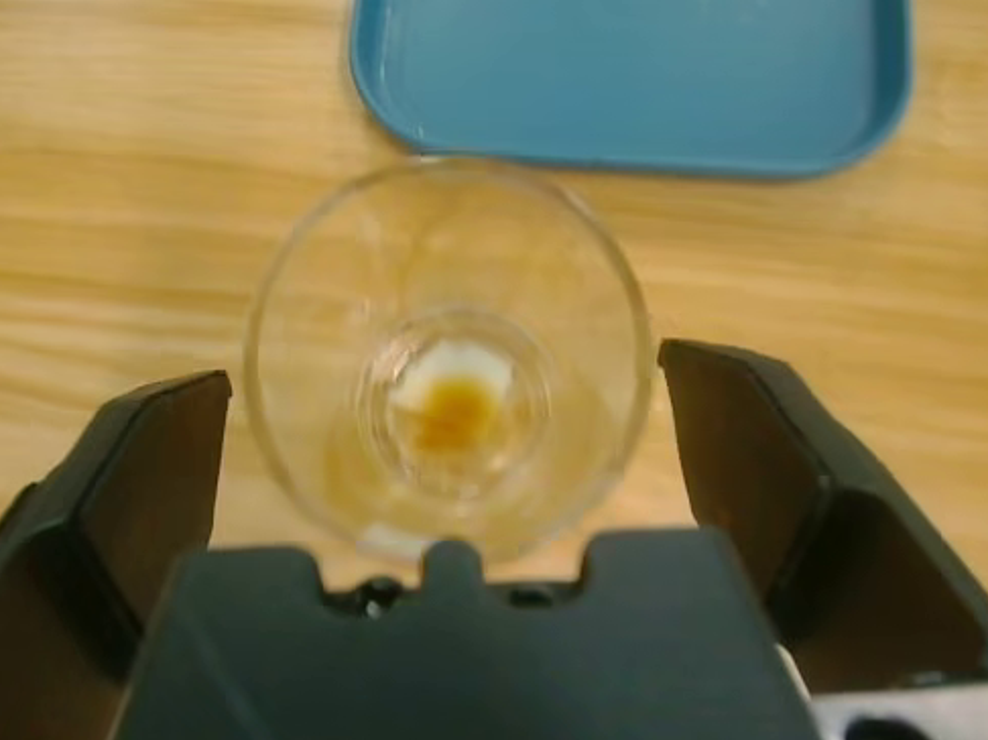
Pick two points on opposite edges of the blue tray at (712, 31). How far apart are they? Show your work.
Actual size ~ 17.2 cm
Edge pixels: (352, 33), (909, 33)
Size in the image = 909 - 352 = 557 px
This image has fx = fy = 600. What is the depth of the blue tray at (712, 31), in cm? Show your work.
Depth = focal length * actual size / size in the image = 600 * 17.2 / 557 = 18.5 cm
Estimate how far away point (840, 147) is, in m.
0.185
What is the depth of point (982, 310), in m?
0.179
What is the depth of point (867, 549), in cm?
7.4
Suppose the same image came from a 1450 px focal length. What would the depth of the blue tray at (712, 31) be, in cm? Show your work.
Depth = focal length * actual size / size in the image = 1450 * 17.2 / 557 = 44.8 cm
